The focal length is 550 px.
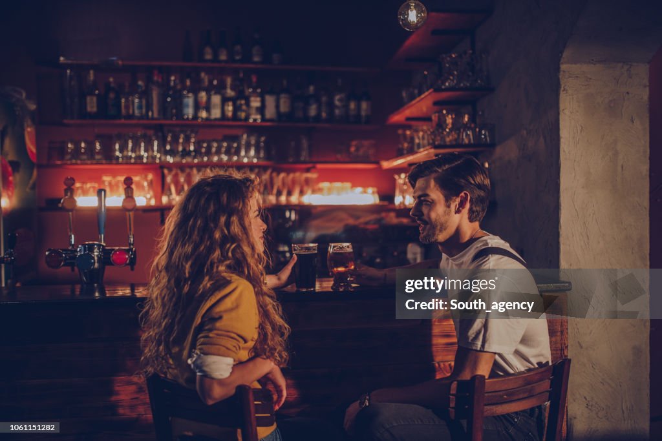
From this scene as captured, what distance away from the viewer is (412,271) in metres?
2.05

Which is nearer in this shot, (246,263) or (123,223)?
(246,263)

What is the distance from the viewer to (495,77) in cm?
324

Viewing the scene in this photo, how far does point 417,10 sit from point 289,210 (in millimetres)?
2322

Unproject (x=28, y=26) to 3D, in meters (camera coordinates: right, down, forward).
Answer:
(-2.45, -1.58, 4.49)

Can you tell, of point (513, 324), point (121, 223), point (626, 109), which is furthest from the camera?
point (121, 223)

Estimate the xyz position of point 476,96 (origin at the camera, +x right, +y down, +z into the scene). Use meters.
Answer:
(0.90, -0.77, 3.44)

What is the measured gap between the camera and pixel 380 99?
192 inches

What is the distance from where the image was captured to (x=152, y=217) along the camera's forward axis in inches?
168

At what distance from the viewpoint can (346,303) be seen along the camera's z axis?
1.91m

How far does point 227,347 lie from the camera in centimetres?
115

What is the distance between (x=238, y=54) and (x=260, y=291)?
135 inches

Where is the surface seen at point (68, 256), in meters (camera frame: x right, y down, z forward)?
(-0.99, 0.14, 2.08)

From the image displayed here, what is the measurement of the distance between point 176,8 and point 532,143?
3.31m

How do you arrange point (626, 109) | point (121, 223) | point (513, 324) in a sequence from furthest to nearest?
1. point (121, 223)
2. point (626, 109)
3. point (513, 324)

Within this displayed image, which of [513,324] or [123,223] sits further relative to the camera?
[123,223]

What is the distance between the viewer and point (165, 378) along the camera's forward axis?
1.14 m

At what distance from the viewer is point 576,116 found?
2449 millimetres

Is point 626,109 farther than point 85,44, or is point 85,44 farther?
point 85,44

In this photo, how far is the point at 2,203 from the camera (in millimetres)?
3887

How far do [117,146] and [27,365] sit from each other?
2649mm

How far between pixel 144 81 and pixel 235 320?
3.86m

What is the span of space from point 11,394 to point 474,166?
1654 millimetres
